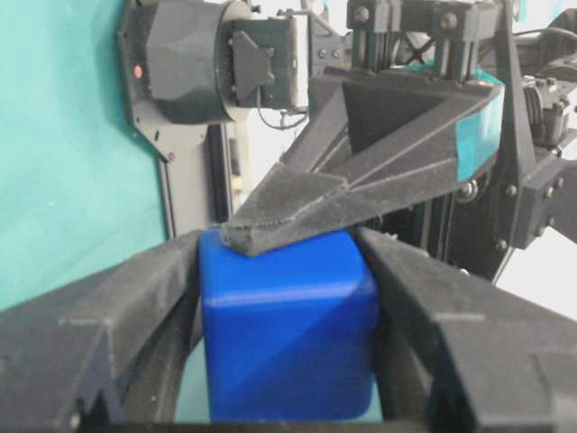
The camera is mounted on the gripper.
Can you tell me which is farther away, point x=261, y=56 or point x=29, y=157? point x=261, y=56
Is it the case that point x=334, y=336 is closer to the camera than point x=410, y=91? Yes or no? yes
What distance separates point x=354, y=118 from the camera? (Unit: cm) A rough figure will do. 19
